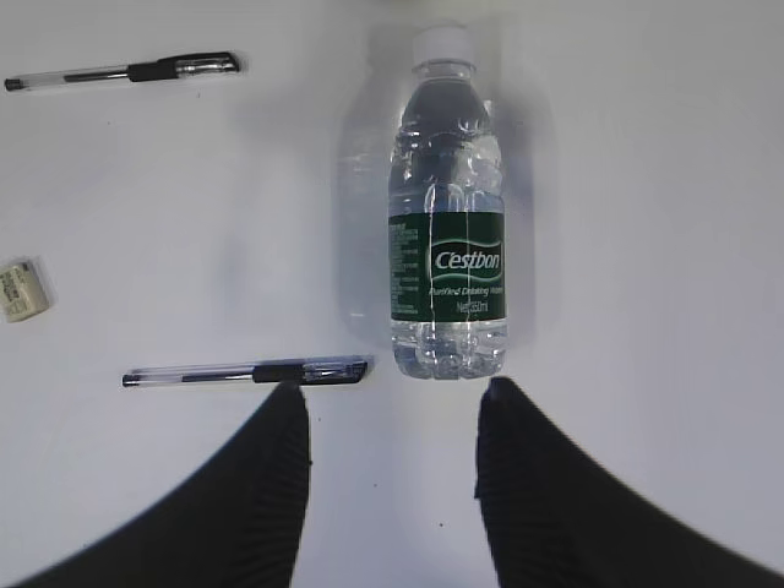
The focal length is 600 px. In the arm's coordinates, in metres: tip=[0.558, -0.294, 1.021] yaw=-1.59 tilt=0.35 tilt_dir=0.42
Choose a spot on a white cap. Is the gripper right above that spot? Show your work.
White cap: at (439, 43)
Spot straight below the gripper: (436, 285)
Offset right in the picture ~ -0.001 m
Offset up in the picture ~ 0.119 m
Picture right, in the arm's axes = (cos(yaw), sin(yaw)) = (cos(-1.59), sin(-1.59)) = (-0.019, -1.000)
Picture up, in the arm's axes = (-sin(yaw), cos(yaw)) = (1.000, -0.019)
Move = offset right * picture right + offset up * picture up = -0.001 * (-0.019, -1.000) + 0.119 * (1.000, -0.019) = (0.119, -0.001) m
New position = tip + move = (0.558, -0.294) + (0.119, -0.001) = (0.677, -0.295) m
Length of the move = sqrt(0.119**2 + (-0.001)**2) = 0.119 m
Lined up (within 0.02 m)? 0.119 >= 0.02, so no
